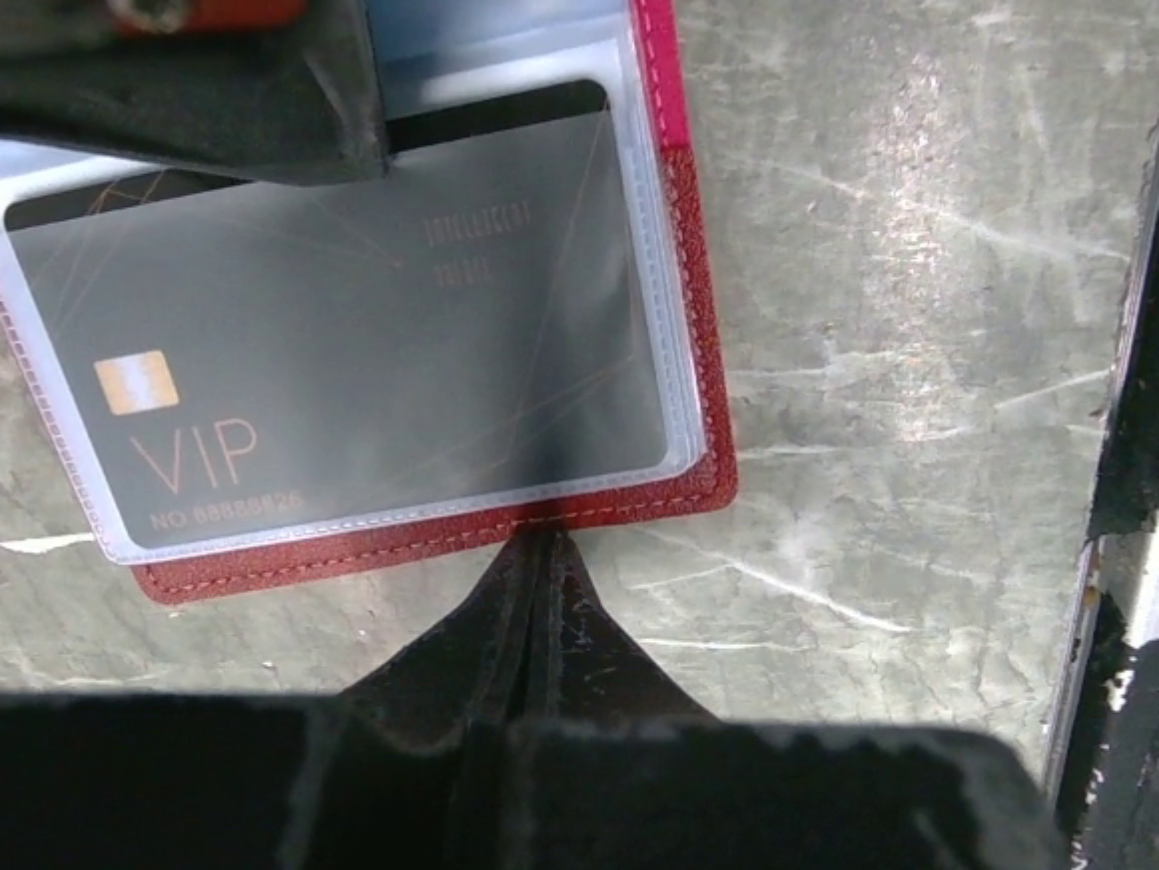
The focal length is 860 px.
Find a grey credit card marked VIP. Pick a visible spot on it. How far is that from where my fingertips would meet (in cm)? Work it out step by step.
Where the fingertips would meet: at (544, 553), depth ≈ 14.9 cm
Grey credit card marked VIP: at (356, 348), depth ≈ 12.4 cm
Ahead = object depth - fingertip depth = 12.4 - 14.9 = -2.5 cm
Right of the fingertips ≈ -2.6 cm
Down from the fingertips ≈ -3.2 cm
Straight-line distance = √(ahead² + right² + down²) = √((-2.5)² + (-2.6)² + (-3.2)²) = 4.8 cm
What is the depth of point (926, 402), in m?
0.136
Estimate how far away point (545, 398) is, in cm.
12.8
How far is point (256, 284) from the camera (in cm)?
12.0
